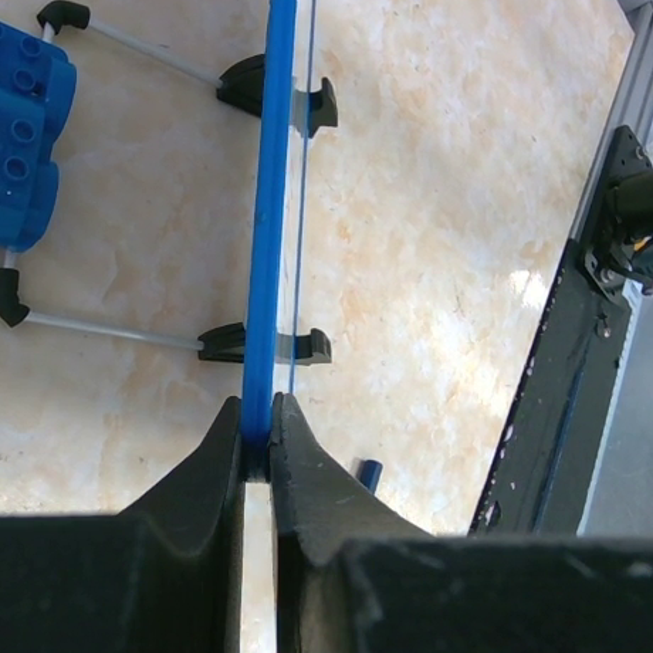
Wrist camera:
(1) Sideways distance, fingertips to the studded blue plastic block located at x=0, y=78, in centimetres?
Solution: 11.0 cm left
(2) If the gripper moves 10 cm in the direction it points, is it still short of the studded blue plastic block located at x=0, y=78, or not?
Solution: yep
